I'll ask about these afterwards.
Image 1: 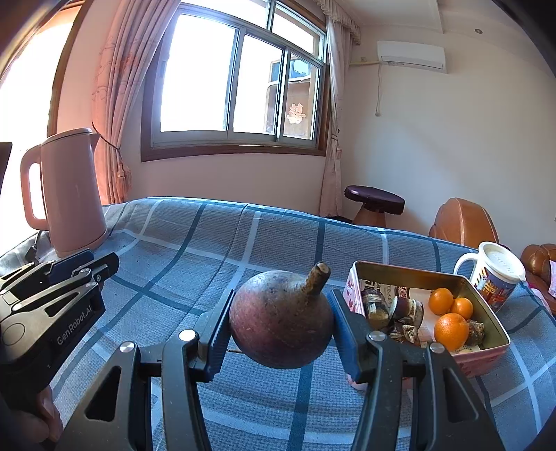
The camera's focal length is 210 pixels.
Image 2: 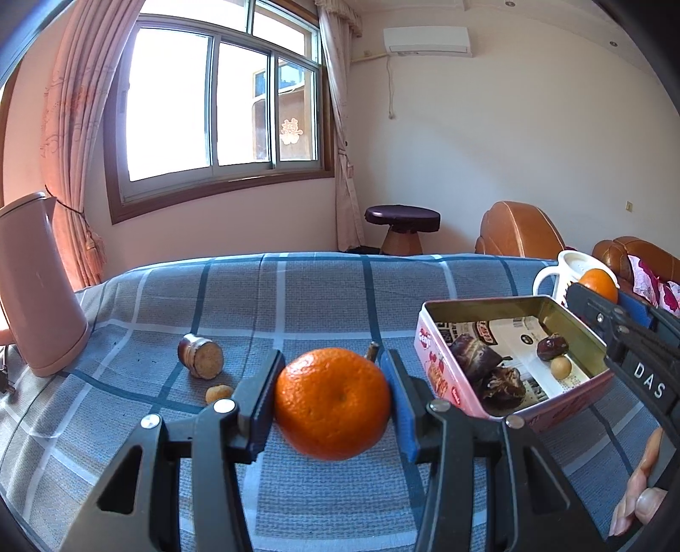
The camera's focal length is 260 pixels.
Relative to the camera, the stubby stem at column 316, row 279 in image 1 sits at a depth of 0.08m.
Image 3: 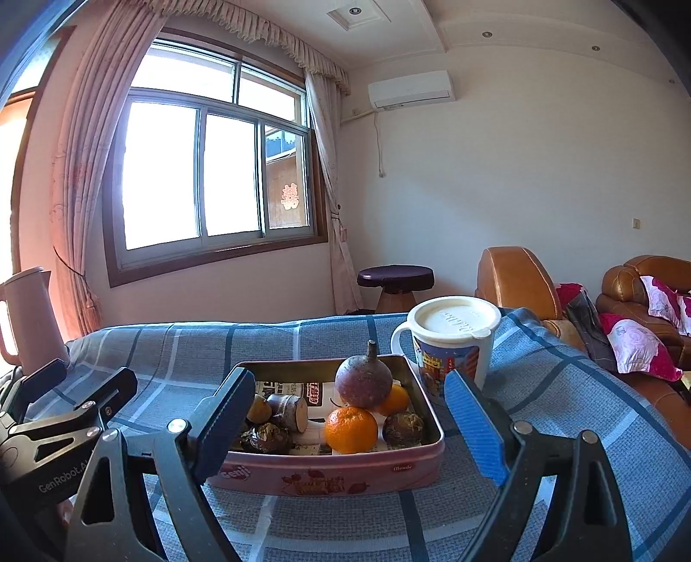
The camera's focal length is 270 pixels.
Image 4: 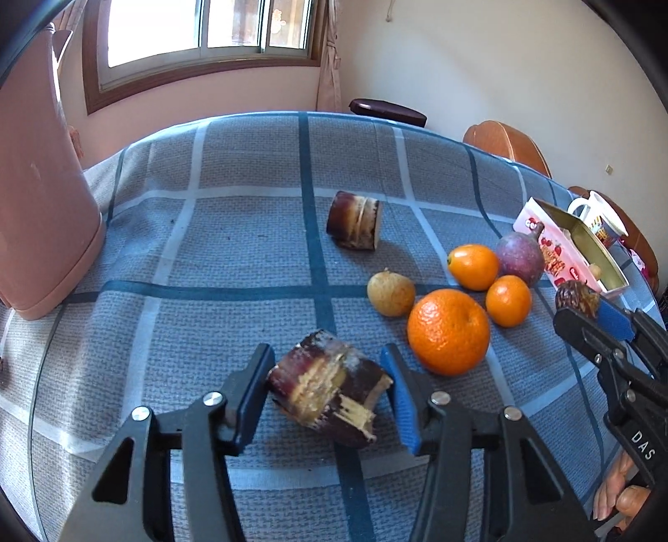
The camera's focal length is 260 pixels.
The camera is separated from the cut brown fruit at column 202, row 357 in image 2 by 0.21m.
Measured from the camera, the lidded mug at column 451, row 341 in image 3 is 0.22m away.
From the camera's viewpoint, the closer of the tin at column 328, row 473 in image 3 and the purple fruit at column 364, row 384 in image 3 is the tin.
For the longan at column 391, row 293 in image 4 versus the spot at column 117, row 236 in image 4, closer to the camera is the longan at column 391, row 293 in image 4.
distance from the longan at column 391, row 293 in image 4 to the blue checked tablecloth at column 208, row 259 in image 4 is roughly 0.12m
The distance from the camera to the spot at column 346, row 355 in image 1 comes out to 0.07m.
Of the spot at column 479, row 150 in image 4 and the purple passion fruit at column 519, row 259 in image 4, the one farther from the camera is the spot at column 479, row 150 in image 4.
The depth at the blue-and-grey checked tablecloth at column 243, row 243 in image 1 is 0.33m.
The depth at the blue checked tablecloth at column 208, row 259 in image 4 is 0.16m.
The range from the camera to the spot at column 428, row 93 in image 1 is 1.45m.
